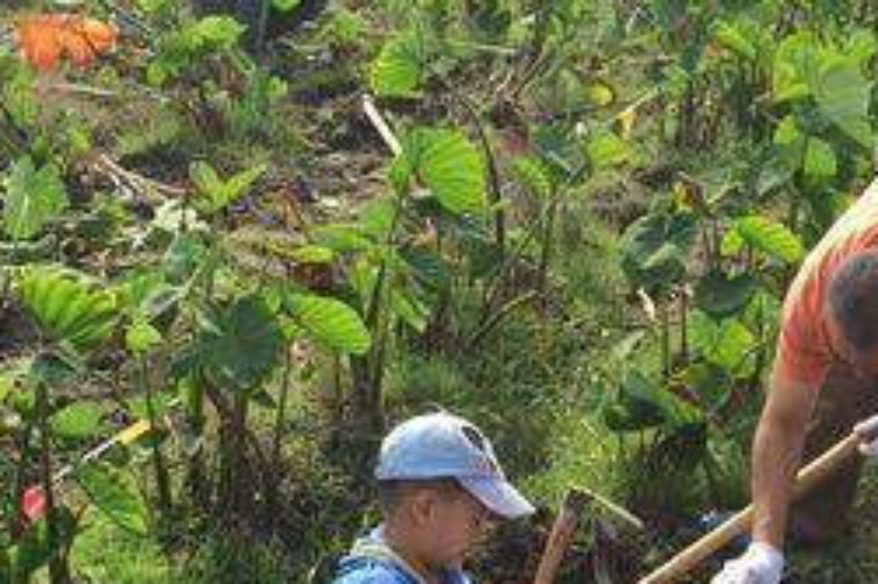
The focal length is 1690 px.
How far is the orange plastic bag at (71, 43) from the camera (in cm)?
686.7
